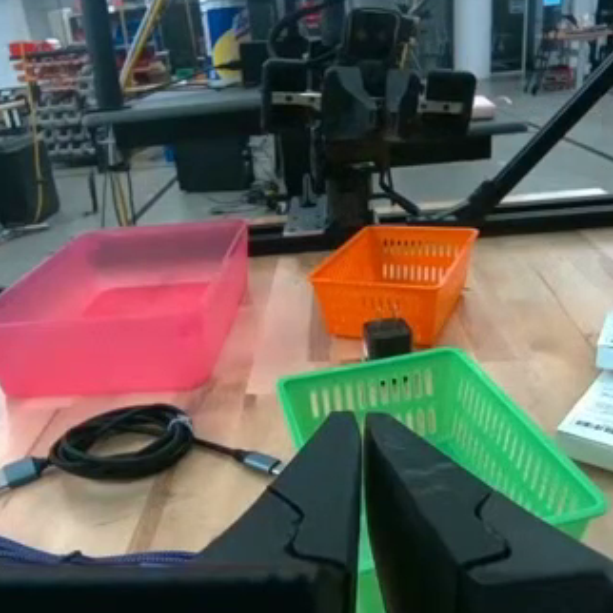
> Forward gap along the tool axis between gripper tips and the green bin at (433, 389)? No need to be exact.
About 24 centimetres.
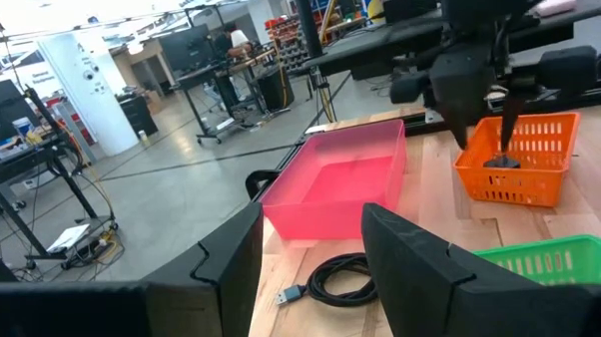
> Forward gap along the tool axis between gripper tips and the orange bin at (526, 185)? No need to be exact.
About 24 centimetres.
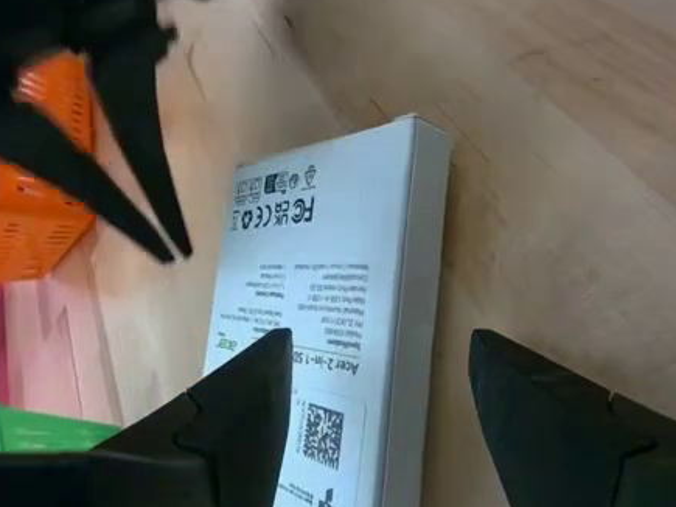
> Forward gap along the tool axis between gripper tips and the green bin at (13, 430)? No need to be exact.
About 6 centimetres.
